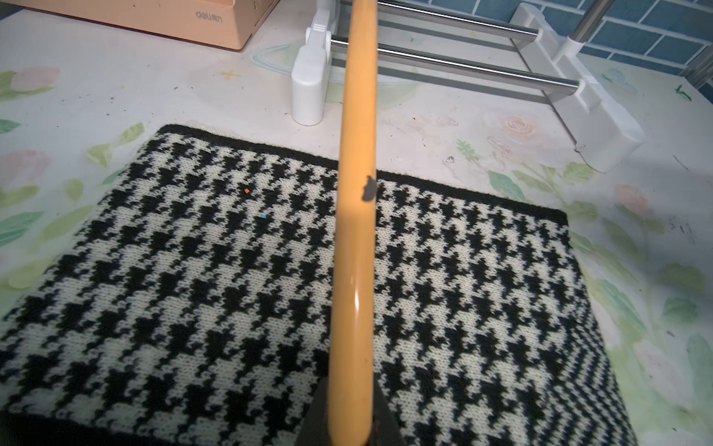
The real-world distance between the scarf @ <192, 270> and pixel <461, 48> is approximately 0.477 metres.
The scene depth at pixel <461, 48> is 0.397 metres.
In camera coordinates, pixel <208, 369> has a depth of 0.137 metres.
The scene depth at the scarf @ <192, 270> is 0.162 metres.
Pixel <309, 254> is at a depth of 0.178 metres.
The estimated distance from pixel <309, 254> to pixel <589, 330> is 0.208 metres.
The range from the camera to pixel <291, 59> is 0.324 metres.
